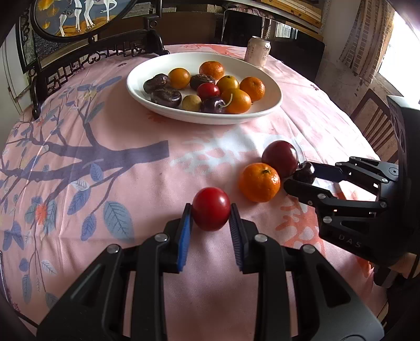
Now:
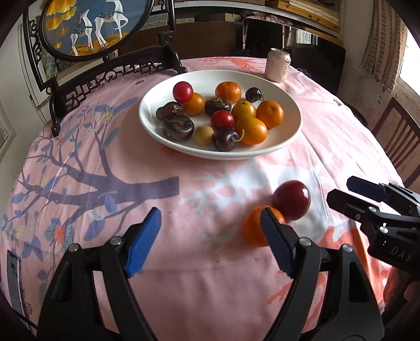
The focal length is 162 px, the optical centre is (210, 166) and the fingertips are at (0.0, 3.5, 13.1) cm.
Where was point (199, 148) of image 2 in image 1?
[188, 111]
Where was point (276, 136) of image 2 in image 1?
[259, 107]
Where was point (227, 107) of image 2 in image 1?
[212, 82]
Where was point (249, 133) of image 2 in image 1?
[235, 100]
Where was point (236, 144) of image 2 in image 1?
[223, 111]
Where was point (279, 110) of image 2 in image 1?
[261, 85]
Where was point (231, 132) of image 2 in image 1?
[218, 99]
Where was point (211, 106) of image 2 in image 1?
[196, 81]
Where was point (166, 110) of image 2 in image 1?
[155, 81]
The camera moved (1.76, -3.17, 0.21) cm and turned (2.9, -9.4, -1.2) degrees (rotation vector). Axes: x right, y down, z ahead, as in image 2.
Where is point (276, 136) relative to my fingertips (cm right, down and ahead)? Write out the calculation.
In image 1: (259, 107)
Lens distortion: too large to triangulate
Depth ≈ 21.0 cm
Right of the camera ≈ 9.3 cm
Down from the camera ≈ -4.2 cm
From the fingertips = (right, down, depth) − fingertips = (9.3, -4.2, 21.0) − (0.0, 3.5, 13.1) = (9.3, -7.7, 7.9) cm
Between the fingers? no
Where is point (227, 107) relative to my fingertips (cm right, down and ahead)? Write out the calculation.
In image 1: (212, 82)
Lens distortion: too large to triangulate
Depth ≈ 23.1 cm
Right of the camera ≈ 2.6 cm
Down from the camera ≈ -8.9 cm
From the fingertips = (right, down, depth) − fingertips = (2.6, -8.9, 23.1) − (0.0, 3.5, 13.1) = (2.6, -12.4, 10.0) cm
Between the fingers? no
